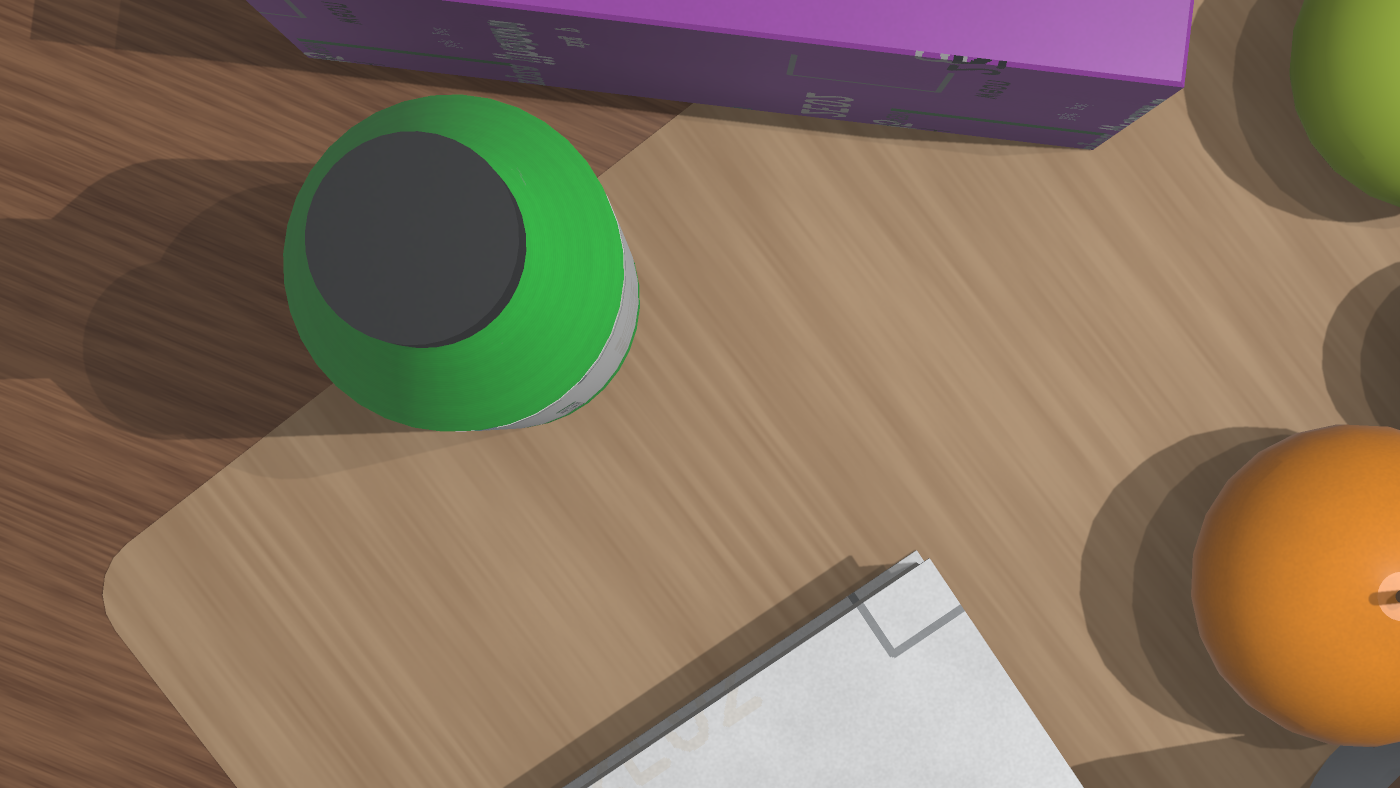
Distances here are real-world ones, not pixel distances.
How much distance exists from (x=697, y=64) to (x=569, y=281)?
90 millimetres

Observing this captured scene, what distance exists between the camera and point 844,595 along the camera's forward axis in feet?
1.536

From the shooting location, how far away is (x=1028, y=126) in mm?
446

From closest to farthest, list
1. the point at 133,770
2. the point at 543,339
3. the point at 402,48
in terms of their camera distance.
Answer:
the point at 543,339
the point at 402,48
the point at 133,770

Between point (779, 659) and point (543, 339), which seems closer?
point (543, 339)

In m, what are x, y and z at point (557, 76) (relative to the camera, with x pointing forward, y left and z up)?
(0.453, 0.029, 0.066)

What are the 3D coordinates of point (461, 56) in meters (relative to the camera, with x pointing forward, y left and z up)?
(0.442, 0.048, 0.068)

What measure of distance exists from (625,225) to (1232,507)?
5.47 inches

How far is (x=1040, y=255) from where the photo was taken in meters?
0.469

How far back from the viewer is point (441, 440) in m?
0.468

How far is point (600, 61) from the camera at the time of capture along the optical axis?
1.401ft

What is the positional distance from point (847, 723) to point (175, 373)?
16.1cm

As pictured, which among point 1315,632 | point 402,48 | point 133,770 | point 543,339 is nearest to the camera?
point 543,339

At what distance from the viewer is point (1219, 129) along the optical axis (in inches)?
18.47

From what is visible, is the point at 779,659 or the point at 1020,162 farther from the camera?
the point at 1020,162

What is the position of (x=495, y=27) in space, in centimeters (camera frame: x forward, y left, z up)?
(40.2, 3.7, 6.7)

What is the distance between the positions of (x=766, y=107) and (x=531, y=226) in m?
0.143

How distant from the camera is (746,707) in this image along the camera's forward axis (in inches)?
17.35

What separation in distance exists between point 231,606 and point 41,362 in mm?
66

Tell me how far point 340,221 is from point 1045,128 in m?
0.186

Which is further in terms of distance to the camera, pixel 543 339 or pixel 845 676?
pixel 845 676

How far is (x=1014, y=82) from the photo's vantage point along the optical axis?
15.55 inches

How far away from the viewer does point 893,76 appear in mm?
404
